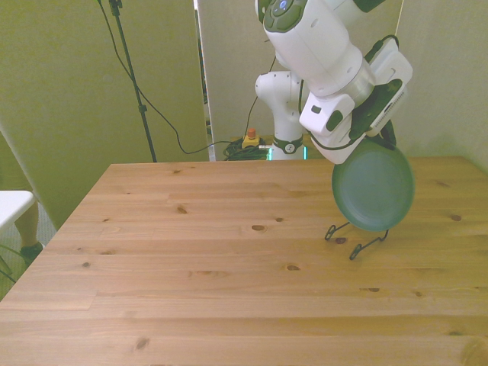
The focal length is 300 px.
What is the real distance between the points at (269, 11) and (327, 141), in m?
0.20
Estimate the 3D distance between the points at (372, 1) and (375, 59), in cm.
8.4
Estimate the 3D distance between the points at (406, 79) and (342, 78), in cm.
15.6
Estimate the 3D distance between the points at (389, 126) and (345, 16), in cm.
21.1
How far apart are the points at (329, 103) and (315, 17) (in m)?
0.13
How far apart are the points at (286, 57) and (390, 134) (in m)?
0.27
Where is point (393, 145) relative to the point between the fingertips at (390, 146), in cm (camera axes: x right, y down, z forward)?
0.0, 0.0, -1.4
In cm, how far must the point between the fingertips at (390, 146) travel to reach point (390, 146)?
1.9
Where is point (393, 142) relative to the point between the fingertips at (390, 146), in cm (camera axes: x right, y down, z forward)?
-0.2, -0.5, -1.8
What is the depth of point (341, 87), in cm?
42.4
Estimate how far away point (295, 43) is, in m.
0.38
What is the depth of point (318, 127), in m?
0.46
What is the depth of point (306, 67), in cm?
40.0
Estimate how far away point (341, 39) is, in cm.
38.4
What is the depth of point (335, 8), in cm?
41.7
